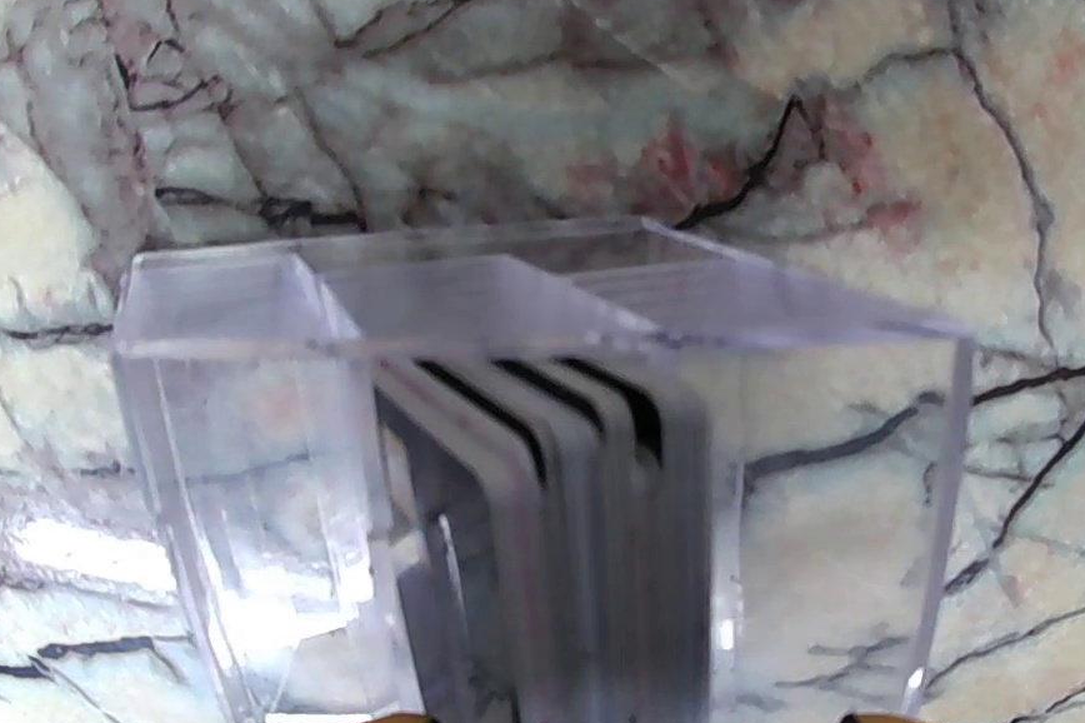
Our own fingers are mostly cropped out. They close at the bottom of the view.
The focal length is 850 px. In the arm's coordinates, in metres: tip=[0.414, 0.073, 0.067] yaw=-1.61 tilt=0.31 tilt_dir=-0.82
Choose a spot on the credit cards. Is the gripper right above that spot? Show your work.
Credit cards: pixel (590, 529)
Where the gripper would land: (668, 690)
Gap right in the picture ≈ -0.008 m
Gap up in the picture ≈ 0.024 m
Picture right, in the arm's axes = (cos(yaw), sin(yaw)) = (cos(-1.61), sin(-1.61)) = (-0.039, -0.999)
Picture up, in the arm's axes = (-sin(yaw), cos(yaw)) = (0.999, -0.039)
Move = gap right · picture right + gap up · picture up = -0.008 · (-0.039, -0.999) + 0.024 · (0.999, -0.039) = (0.024, 0.007) m
Target = tip + move = (0.414, 0.073) + (0.024, 0.007) = (0.438, 0.080) m
Length of the move = √(0.024² + 0.007²) = 0.025 m
Lined up (within 0.02 m)? 0.025 ≥ 0.02, so no
